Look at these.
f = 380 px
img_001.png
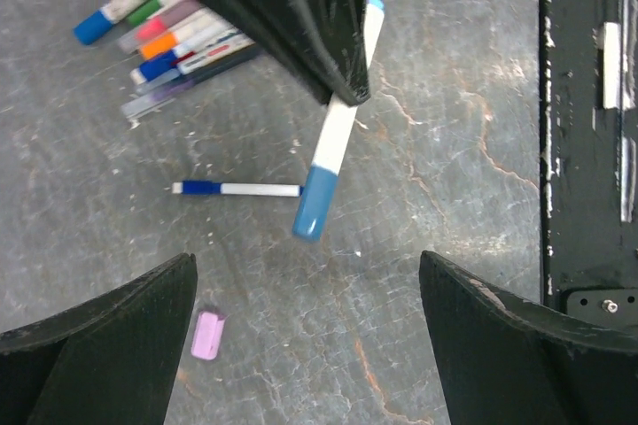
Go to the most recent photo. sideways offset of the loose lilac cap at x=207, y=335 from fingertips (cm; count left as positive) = +8.8
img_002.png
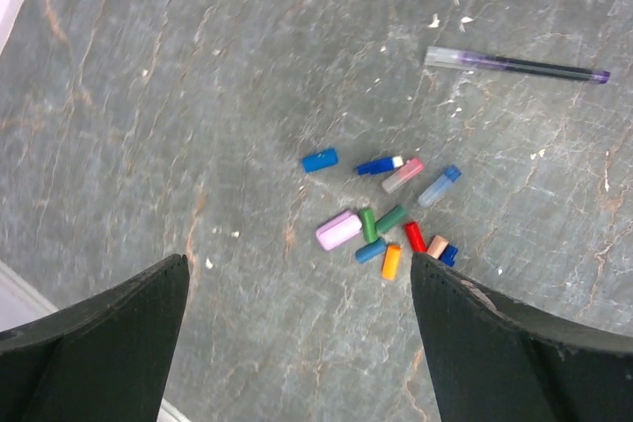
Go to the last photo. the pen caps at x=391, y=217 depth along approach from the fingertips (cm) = 13.7
